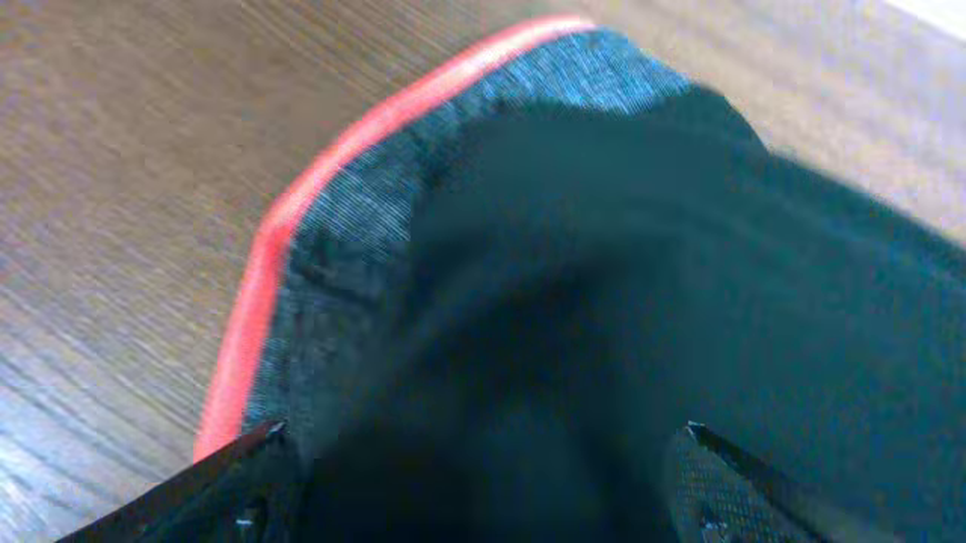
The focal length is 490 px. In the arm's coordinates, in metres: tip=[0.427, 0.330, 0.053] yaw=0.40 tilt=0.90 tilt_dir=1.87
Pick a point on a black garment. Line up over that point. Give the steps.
Black garment: at (658, 284)
Going straight down, the gripper lands at: (455, 470)
Offset right in the picture ≈ 0.069 m
Offset up in the picture ≈ 0.063 m
Picture right, in the arm's axes = (cos(yaw), sin(yaw)) = (cos(0.40), sin(0.40)) = (0.921, 0.389)
Picture up, in the arm's axes = (-sin(yaw), cos(yaw)) = (-0.389, 0.921)
Move = offset right · picture right + offset up · picture up = 0.069 · (0.921, 0.389) + 0.063 · (-0.389, 0.921) = (0.039, 0.085) m
New position = tip + move = (0.427, 0.330) + (0.039, 0.085) = (0.466, 0.415) m
Distance to move = √(0.039² + 0.085²) = 0.094 m
Lined up to begin with (within 0.02 m)? 0.094 ≥ 0.02, so no
